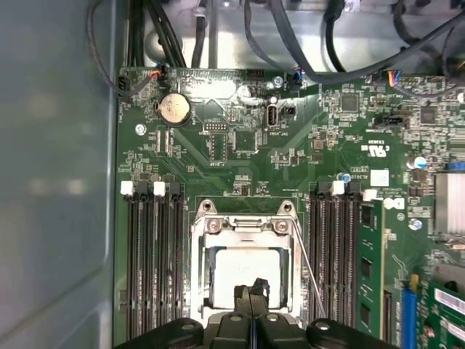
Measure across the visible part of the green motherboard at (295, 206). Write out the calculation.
True span ≈ 22.6 cm
Edge pixels: (115, 206), (434, 207)
Span in the image = sqrt((434 - 115)^2 + (207 - 206)^2) = 319 px
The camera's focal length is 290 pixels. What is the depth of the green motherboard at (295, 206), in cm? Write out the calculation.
Depth = focal length * true span / span in the image = 290 * 22.6 / 319 = 20.5 cm
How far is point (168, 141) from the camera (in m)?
0.200
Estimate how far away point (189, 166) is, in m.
0.201
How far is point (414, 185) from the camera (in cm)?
20.6
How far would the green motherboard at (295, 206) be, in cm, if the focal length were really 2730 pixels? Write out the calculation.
Depth = focal length * true span / span in the image = 2730 * 22.6 / 319 = 193.4 cm
